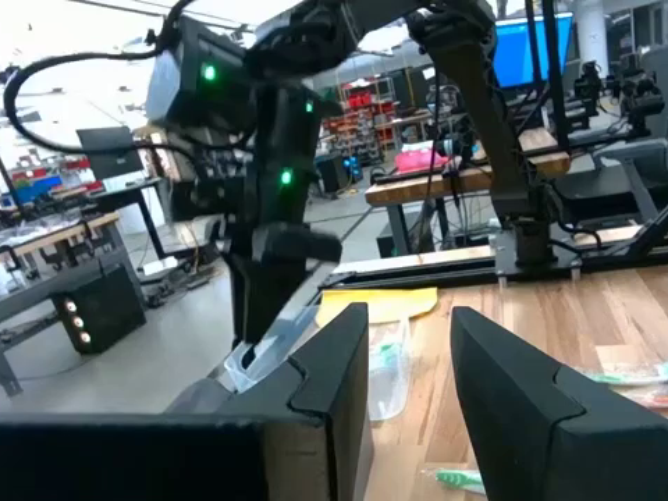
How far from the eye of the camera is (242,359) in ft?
1.878

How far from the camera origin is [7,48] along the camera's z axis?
511.1cm

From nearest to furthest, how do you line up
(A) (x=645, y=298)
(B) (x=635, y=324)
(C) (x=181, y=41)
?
(C) (x=181, y=41) → (B) (x=635, y=324) → (A) (x=645, y=298)

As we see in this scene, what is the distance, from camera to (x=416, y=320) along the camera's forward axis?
2.267ft

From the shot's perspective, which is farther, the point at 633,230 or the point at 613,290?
the point at 633,230

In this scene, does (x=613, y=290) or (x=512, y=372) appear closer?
(x=512, y=372)

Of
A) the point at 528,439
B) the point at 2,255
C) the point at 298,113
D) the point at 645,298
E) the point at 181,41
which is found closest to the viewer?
the point at 528,439

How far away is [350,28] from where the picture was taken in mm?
394

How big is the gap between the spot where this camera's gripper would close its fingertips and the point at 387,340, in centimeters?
55.2

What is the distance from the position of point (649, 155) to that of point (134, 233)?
16.828ft

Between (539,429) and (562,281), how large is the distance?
0.707 meters

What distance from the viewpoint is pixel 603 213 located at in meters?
2.079

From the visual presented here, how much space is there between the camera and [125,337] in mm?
3730

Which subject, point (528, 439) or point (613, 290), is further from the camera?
point (613, 290)

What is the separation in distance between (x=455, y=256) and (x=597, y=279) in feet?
0.895

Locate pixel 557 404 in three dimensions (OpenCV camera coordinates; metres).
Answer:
(0.031, 0.021, 0.059)

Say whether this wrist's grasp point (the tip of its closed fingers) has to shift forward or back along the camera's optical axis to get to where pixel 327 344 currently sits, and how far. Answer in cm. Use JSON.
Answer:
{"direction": "back", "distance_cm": 2.5}

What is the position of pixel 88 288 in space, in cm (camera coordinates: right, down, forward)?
(-184.1, 29.0, 353.7)

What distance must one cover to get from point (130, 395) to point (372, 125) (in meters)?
4.278

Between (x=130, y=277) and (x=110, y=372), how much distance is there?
87.2cm

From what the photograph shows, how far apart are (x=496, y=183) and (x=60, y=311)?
3.711 meters

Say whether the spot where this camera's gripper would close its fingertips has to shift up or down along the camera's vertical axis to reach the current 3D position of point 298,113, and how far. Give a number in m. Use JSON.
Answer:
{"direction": "up", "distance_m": 0.129}

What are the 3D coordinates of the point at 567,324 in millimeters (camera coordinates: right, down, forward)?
(305, 97, 562)

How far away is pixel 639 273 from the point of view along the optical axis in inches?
25.24

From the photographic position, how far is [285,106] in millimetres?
360

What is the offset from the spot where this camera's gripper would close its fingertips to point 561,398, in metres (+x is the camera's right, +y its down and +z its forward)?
(0.013, 0.001, -0.047)

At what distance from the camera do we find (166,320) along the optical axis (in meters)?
3.880
